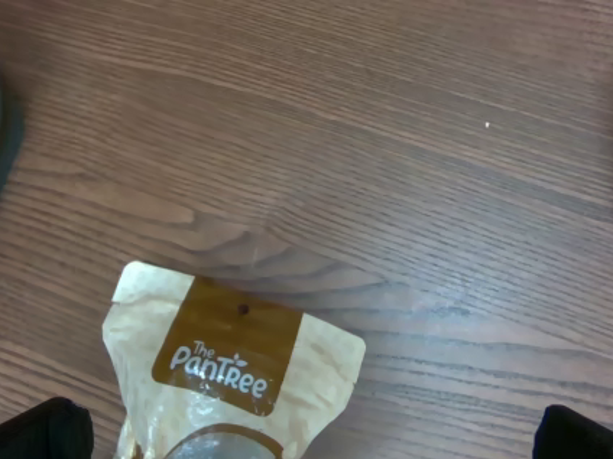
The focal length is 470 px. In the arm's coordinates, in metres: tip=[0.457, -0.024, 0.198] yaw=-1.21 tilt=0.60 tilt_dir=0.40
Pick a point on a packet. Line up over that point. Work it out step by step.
Packet: at (237, 368)
Going straight down, the gripper lands at: (314, 364)
Error right in the image ~ -0.041 m
Error up in the image ~ -0.002 m
Image right, in the arm's axes = (cos(yaw), sin(yaw)) = (cos(-1.21), sin(-1.21)) = (0.353, -0.936)
Image up, in the arm's axes = (-sin(yaw), cos(yaw)) = (0.936, 0.353)
Move = error right * image right + error up * image up = -0.041 * (0.353, -0.936) + (-0.002) * (0.936, 0.353) = (-0.016, 0.038) m
New position = tip + move = (0.457, -0.024) + (-0.016, 0.038) = (0.441, 0.014) m
Distance to move = sqrt((-0.016)**2 + 0.038**2) = 0.041 m
Lined up already (within 0.02 m)? 0.041 >= 0.02, so no
